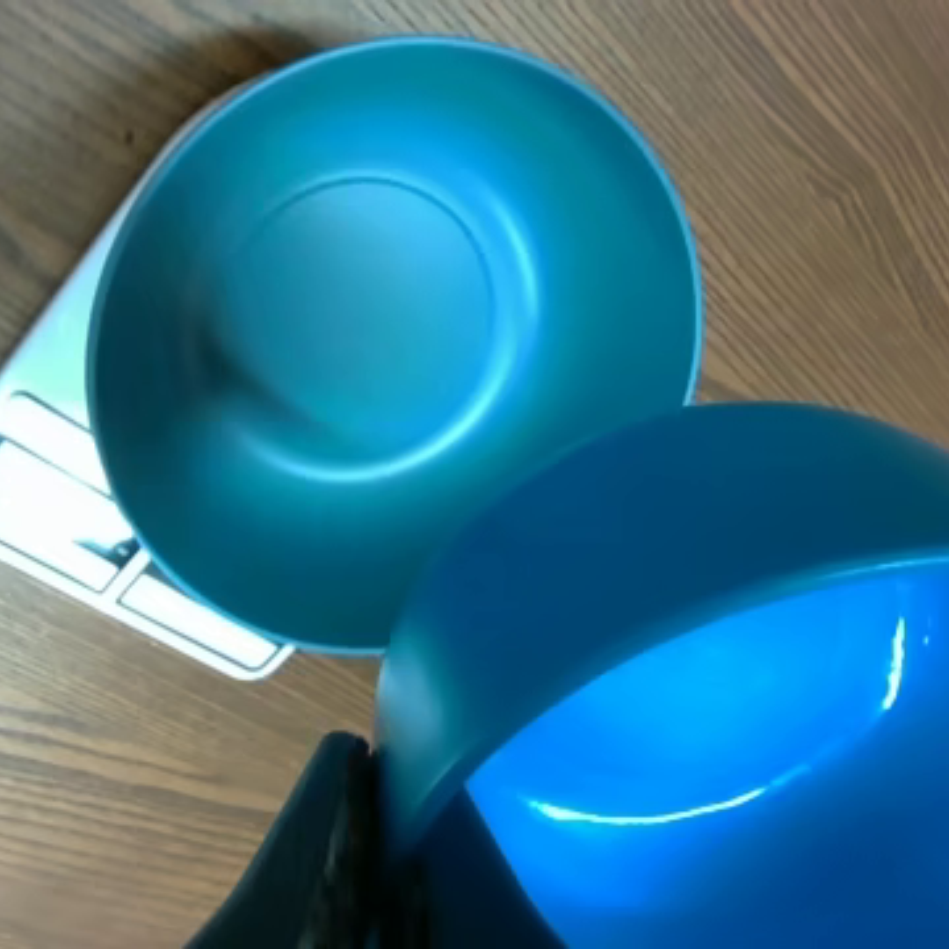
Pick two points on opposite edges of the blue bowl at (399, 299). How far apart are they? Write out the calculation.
Real span ≈ 16.0 cm
Edges: (128, 516), (622, 116)
Apparent span = √((622 − 128)² + (516 − 116)²) = 636 px
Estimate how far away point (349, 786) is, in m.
0.079
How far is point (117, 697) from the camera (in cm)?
35.7
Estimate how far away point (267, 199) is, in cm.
25.4
